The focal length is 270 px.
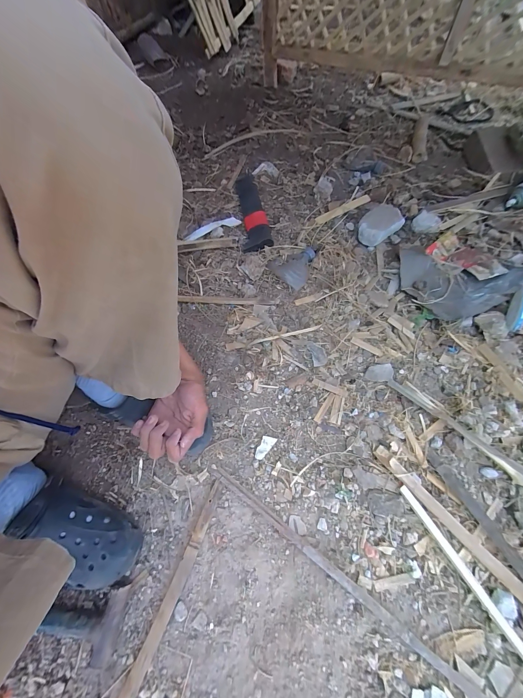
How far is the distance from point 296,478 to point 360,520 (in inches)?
4.74

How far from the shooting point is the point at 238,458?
49.4 cm

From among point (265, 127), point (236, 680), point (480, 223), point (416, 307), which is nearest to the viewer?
point (236, 680)

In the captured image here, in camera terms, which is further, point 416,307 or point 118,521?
point 416,307

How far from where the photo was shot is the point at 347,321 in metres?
0.593

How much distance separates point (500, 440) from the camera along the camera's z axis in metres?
0.487

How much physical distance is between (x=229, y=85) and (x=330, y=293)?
98.5 centimetres

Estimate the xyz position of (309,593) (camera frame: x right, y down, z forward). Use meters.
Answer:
(0.073, 0.371, 0.404)

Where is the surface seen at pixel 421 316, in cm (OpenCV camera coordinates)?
(36.1, -7.3, 60.0)

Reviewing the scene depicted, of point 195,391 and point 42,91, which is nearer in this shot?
point 42,91

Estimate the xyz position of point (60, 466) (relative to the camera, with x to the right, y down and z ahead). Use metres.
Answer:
(-0.372, 0.218, 0.494)

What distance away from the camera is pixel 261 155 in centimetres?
85.5

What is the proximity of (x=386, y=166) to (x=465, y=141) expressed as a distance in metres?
0.270

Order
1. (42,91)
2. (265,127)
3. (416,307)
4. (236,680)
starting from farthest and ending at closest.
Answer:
(265,127)
(416,307)
(236,680)
(42,91)

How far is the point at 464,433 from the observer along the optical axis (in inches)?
18.84

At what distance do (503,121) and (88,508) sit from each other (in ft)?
5.210

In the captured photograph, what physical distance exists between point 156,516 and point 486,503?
563mm

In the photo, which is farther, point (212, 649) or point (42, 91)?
point (212, 649)

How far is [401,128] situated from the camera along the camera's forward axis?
0.934m

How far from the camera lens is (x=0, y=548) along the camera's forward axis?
11.88 inches

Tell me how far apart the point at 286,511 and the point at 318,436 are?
5.54 inches

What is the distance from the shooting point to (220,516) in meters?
0.452

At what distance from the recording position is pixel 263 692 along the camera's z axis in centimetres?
36.2
